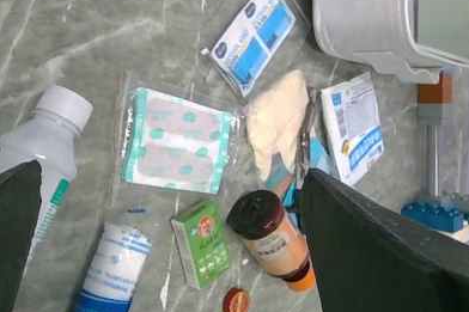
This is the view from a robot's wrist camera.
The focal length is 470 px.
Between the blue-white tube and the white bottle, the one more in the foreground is the white bottle.
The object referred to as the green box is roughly 6.2 cm long.
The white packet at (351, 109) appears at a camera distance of 47.8 cm.
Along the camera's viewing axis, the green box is 34.6 cm out.
